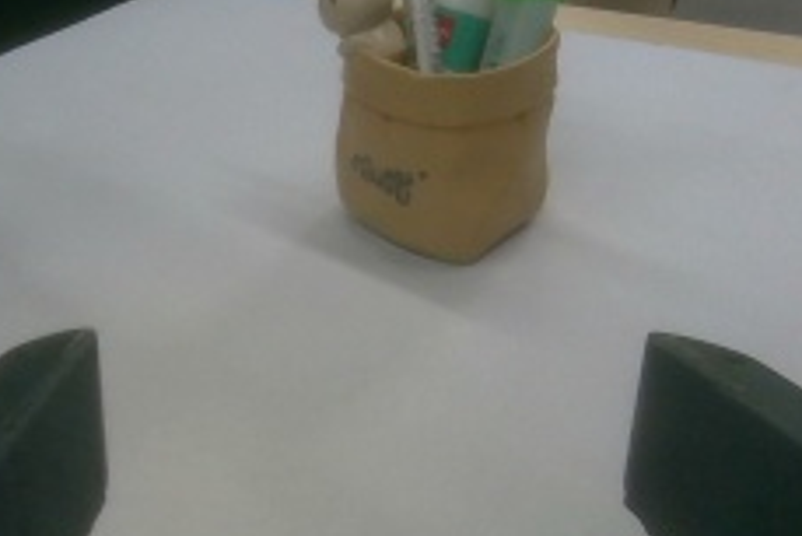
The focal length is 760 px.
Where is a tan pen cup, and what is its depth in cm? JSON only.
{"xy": [439, 145], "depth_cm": 26.3}
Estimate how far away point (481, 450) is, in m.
0.226
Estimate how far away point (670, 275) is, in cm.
27.5
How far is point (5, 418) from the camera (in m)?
0.074
